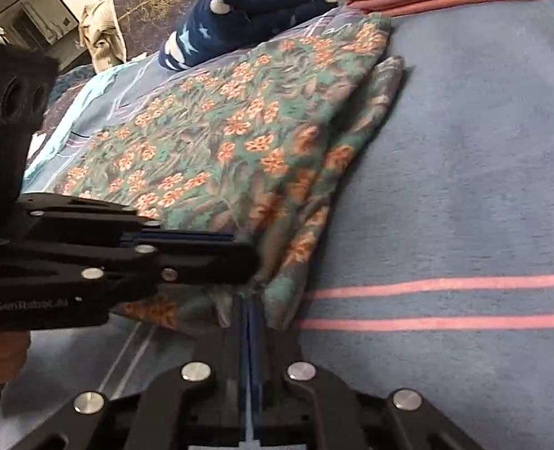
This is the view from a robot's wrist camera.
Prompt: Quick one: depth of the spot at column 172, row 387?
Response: Roughly 7.0 centimetres from the viewpoint.

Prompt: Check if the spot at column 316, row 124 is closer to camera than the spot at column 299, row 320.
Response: No.

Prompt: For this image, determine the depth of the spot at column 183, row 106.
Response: Approximately 35.6 centimetres.

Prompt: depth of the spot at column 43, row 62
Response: About 11.7 centimetres from the camera.

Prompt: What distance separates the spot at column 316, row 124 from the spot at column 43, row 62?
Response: It comes to 14.2 centimetres.

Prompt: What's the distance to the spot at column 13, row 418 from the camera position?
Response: That's 15.3 centimetres.

